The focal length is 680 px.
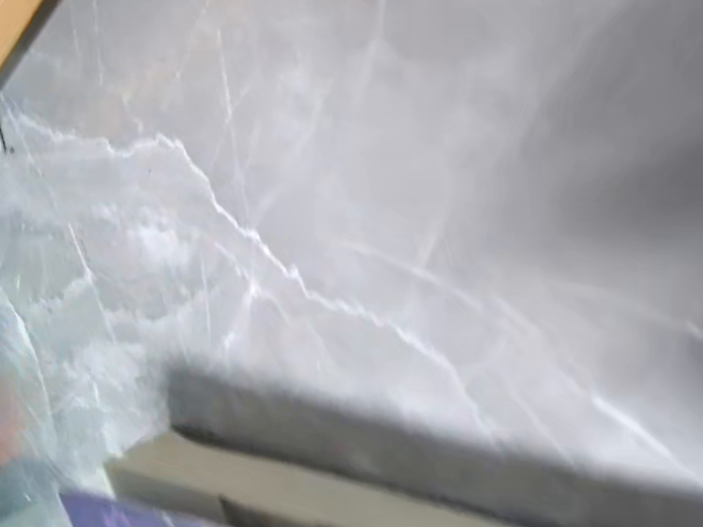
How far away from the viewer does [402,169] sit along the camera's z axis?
5.97 inches

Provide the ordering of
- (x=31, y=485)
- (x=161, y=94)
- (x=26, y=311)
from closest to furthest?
(x=161, y=94)
(x=26, y=311)
(x=31, y=485)

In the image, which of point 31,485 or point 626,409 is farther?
point 31,485

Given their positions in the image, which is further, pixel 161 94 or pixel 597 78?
pixel 161 94

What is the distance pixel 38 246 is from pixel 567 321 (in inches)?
10.21

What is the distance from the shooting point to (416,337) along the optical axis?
0.158 meters

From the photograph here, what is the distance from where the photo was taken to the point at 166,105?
21.6cm

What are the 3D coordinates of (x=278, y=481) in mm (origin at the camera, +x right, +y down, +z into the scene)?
(-20, 58, 196)

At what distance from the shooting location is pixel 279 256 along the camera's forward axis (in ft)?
0.621

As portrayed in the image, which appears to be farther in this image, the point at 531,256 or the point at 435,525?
the point at 435,525

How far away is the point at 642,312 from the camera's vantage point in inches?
4.63

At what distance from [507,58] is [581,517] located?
8.6 cm

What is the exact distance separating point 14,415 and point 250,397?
242mm

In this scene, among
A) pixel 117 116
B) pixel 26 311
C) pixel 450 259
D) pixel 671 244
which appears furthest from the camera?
pixel 26 311

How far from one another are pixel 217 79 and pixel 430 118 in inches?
3.02

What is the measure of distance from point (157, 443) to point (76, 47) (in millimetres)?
136

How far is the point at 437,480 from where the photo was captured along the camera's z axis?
6.36 inches

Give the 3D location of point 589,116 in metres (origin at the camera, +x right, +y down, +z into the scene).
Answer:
(0.042, -0.024, 0.118)

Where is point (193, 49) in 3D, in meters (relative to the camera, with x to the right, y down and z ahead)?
(-0.044, -0.058, 0.200)

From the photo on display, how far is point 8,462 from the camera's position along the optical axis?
419mm

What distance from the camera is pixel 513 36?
12.6 cm

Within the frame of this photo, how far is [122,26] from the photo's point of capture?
0.740 feet
